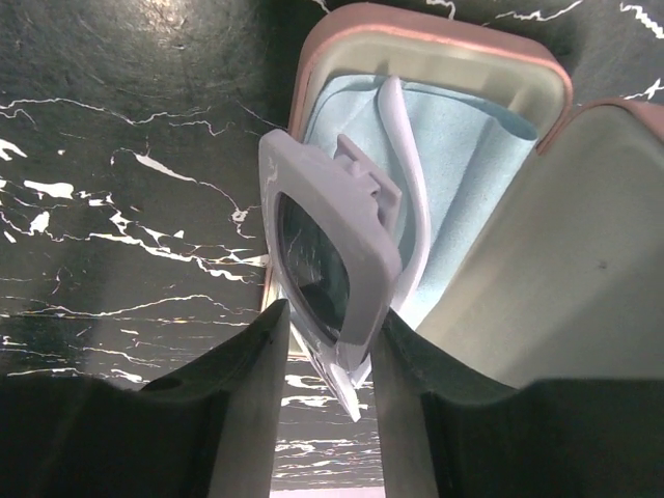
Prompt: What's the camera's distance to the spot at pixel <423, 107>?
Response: 4.0 inches

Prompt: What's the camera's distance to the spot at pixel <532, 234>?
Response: 4.7 inches

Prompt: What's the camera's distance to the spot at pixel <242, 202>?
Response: 5.6 inches

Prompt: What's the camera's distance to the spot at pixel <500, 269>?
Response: 5.2 inches

